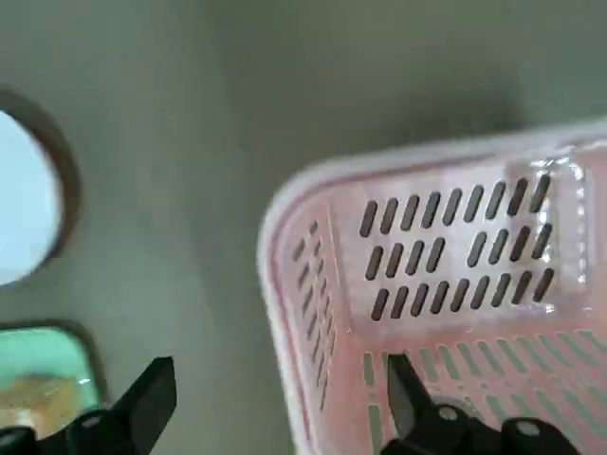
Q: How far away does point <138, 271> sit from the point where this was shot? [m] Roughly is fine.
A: 0.37 m
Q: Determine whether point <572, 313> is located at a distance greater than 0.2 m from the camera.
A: Yes
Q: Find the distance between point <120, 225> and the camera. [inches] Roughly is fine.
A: 14 in
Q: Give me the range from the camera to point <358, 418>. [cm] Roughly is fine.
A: 26 cm
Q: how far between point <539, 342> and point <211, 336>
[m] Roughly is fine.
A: 0.30 m
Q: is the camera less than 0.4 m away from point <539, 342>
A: Yes
